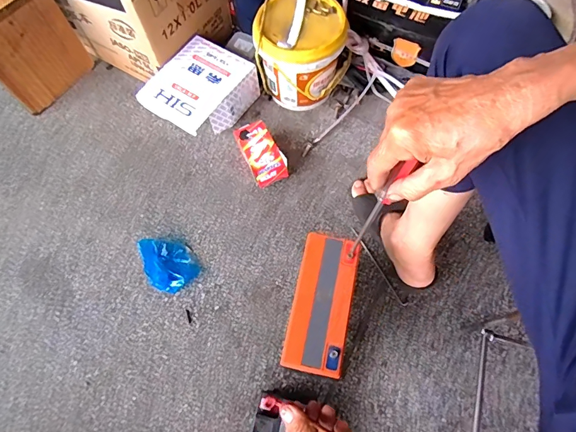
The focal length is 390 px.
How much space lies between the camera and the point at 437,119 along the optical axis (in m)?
0.274

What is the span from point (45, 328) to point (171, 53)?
56.2 centimetres

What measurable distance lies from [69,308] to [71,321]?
2.5cm

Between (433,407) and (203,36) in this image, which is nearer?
(433,407)

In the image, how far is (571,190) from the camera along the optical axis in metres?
0.346

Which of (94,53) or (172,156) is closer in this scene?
(172,156)

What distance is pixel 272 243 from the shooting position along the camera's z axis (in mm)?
725

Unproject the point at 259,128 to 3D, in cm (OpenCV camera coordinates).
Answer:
(-5.5, -16.9, 75.8)

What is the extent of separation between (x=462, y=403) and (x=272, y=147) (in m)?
0.535

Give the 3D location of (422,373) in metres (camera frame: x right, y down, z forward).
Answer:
(0.217, 0.253, 0.626)

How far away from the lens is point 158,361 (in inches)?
25.45

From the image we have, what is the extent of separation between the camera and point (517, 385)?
0.614 m

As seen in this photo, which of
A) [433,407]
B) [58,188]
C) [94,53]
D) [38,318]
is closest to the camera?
[433,407]

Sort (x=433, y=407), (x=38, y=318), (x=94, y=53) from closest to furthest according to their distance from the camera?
(x=433, y=407) < (x=38, y=318) < (x=94, y=53)

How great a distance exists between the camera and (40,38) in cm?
78.5

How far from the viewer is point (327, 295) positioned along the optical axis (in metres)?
0.518

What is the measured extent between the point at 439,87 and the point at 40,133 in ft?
2.779

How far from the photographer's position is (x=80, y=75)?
2.942ft

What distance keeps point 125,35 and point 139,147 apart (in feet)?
0.705

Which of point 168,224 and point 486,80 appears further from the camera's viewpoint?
point 168,224

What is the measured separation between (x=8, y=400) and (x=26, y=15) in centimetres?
68.1

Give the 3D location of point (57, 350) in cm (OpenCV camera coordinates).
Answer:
(-38.6, 22.6, 66.0)

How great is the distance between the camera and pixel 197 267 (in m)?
0.709
